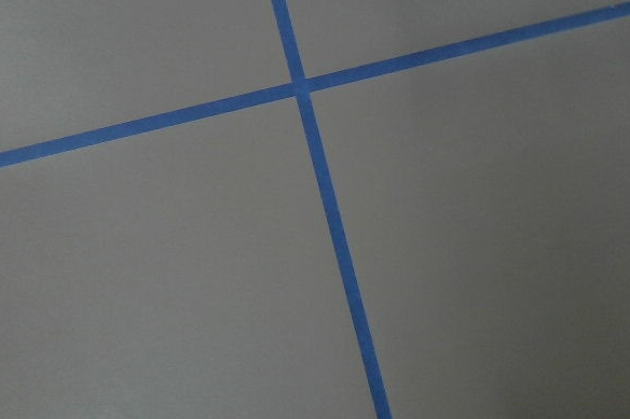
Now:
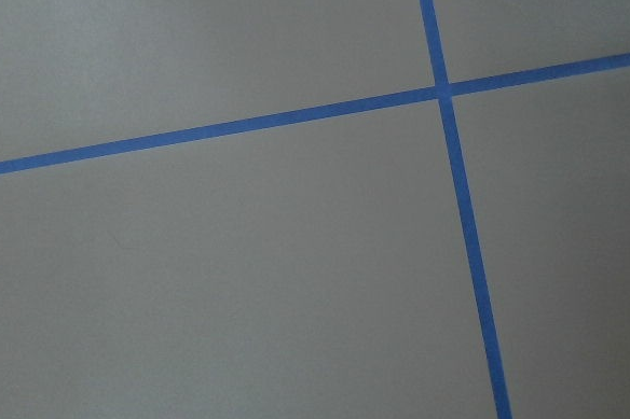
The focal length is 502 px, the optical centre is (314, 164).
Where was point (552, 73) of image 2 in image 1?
[412, 61]
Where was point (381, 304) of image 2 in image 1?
[250, 321]
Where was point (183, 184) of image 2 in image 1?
[18, 212]
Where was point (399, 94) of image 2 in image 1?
[254, 93]
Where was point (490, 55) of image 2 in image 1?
[346, 45]
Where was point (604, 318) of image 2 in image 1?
[477, 310]
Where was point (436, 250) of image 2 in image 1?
[304, 258]
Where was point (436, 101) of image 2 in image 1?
[294, 99]
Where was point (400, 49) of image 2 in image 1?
[251, 43]
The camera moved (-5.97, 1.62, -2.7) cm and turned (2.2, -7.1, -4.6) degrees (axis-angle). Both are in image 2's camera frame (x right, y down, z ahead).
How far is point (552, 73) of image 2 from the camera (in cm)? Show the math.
Match in image 1: (412, 61)
Lens distortion: small
Without the rotation = (412, 61) rotated by (-2.2, 7.1, 4.6) degrees = (485, 89)
Parallax in x = 485 − 552 = -67 px
Pixels from centre = 485 − 314 = 171 px
Depth = (focal length × move right − pixels from centre × move ahead) ÷ parallax = (502 × (-5.97) − 171 × (-2.7)) ÷ (-67) = (-2996.94 − (-461.7)) ÷ (-67) = -2535.24 ÷ (-67) = 37.8 cm
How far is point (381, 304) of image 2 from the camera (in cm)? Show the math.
Match in image 1: (250, 321)
Lens distortion: small
Without the rotation = (250, 321) rotated by (-2.2, 7.1, 4.6) degrees = (299, 338)
Parallax in x = 299 − 381 = -82 px
Pixels from centre = 299 − 314 = -15 px
Depth = (focal length × move right − pixels from centre × move ahead) ÷ parallax = (502 × (-5.97) − (-15) × (-2.7)) ÷ (-82) = (-2996.94 − 40.5) ÷ (-82) = -3037.44 ÷ (-82) = 37.0 cm
